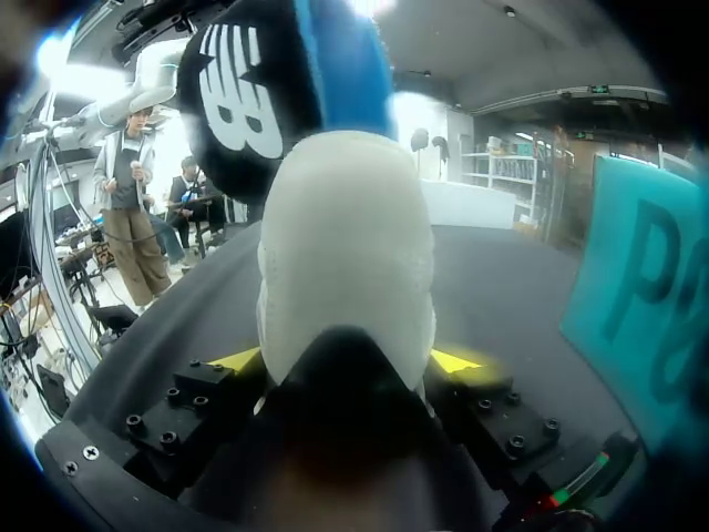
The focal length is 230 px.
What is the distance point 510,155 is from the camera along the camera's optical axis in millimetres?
2758

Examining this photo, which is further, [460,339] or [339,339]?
[460,339]

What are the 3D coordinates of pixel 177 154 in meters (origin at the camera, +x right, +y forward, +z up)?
(-2.922, 2.898, 1.974)

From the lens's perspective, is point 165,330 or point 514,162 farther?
point 514,162

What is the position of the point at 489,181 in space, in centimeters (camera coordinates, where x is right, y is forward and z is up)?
(265.9, 356.0, 163.6)

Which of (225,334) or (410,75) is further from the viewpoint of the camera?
(410,75)

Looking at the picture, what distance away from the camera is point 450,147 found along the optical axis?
14.092 feet

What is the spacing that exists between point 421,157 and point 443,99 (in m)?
1.59

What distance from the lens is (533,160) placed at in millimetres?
2252

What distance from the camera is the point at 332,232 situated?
2.37 inches

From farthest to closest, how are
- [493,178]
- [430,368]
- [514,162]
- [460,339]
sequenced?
[493,178]
[514,162]
[460,339]
[430,368]

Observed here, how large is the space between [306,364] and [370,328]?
0.02m

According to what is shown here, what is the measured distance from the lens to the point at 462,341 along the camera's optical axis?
15.0 cm

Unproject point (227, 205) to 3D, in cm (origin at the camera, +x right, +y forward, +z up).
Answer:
(-116.2, 201.5, 61.6)

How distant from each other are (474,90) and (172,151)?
19.279ft

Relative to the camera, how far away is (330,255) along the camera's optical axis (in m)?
0.06

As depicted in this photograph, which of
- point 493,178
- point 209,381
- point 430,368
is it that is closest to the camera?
point 209,381

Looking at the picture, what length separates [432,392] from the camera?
0.08 m

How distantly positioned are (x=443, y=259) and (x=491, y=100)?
16.836ft

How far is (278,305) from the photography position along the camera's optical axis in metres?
0.07

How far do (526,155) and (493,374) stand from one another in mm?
3852

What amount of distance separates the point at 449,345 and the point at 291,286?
13.2 cm

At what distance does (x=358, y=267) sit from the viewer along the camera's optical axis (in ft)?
0.20
